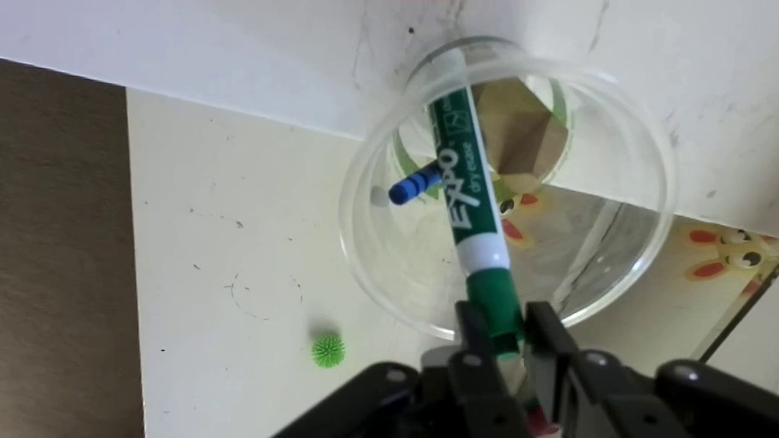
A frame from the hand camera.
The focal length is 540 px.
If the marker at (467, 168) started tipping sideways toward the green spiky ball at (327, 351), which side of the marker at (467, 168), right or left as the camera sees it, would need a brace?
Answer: left
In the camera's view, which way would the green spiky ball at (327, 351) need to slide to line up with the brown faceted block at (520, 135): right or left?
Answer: right
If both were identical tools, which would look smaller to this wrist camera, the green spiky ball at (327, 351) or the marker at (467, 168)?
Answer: the green spiky ball
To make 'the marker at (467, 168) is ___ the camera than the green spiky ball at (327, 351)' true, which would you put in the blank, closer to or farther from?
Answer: closer to
